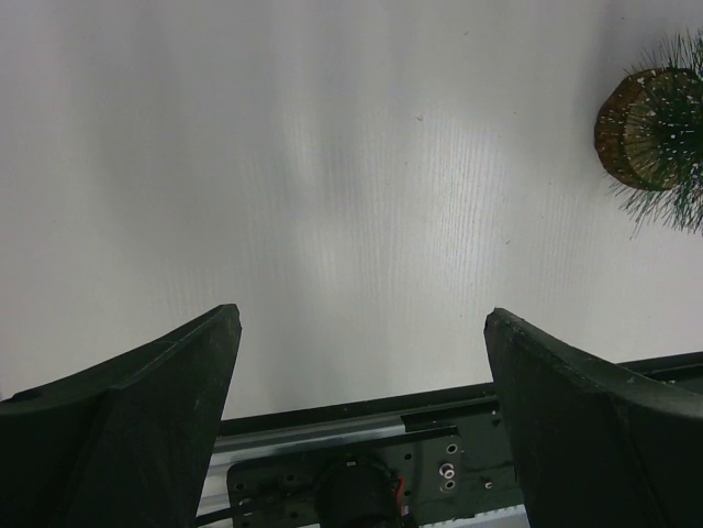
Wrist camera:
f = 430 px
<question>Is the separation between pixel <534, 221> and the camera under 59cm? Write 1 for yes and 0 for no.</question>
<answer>1</answer>
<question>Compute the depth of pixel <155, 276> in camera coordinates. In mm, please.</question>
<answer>285</answer>
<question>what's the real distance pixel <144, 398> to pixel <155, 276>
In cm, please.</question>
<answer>21.9</answer>
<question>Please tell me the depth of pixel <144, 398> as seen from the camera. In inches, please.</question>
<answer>3.4</answer>
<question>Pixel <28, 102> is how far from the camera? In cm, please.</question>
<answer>24.1</answer>
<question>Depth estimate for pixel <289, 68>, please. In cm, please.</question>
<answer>26.3</answer>
